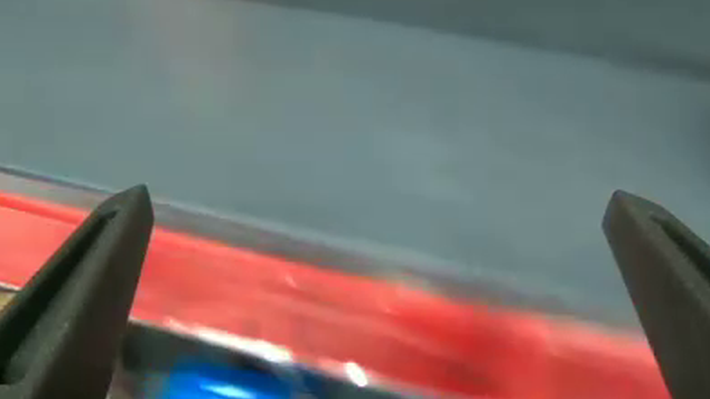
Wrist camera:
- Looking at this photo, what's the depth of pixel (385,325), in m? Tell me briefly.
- Measured from the camera, pixel (385,325) is 0.203 m away.
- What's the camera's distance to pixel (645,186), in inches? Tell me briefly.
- The depth of pixel (645,186) is 8.7 in.
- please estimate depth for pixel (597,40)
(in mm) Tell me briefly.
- Looking through the camera, pixel (597,40) is about 280 mm away.
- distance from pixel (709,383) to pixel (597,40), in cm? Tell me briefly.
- Between pixel (709,383) and pixel (597,40), the distance is 22.3 cm.
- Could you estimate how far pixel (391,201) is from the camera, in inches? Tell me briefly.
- Seen from the camera, pixel (391,201) lies at a depth of 8.3 in.
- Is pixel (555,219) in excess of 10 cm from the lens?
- Yes
